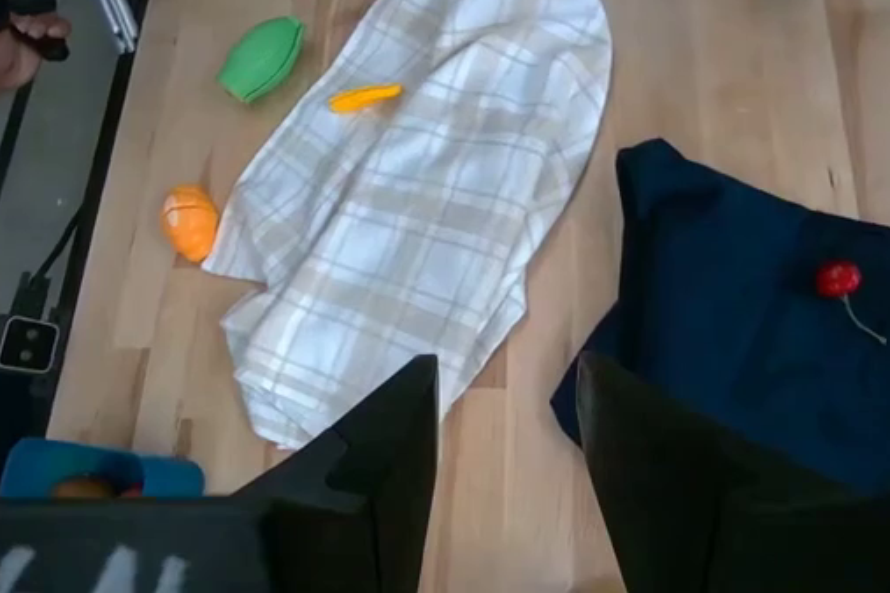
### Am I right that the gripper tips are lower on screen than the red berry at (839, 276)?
yes

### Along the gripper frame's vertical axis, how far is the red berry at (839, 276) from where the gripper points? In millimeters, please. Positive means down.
59

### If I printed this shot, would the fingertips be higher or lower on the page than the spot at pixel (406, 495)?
higher

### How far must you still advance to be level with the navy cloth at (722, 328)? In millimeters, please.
209

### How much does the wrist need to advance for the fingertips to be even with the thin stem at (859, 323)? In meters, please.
0.205

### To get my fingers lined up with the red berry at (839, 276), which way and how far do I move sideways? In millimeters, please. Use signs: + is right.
208

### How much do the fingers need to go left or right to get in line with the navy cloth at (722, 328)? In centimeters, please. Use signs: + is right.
14.3

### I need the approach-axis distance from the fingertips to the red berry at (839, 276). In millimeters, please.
213

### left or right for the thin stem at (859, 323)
right

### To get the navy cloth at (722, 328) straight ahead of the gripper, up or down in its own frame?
down

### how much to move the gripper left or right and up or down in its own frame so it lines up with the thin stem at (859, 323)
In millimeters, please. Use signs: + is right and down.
[221, 86]

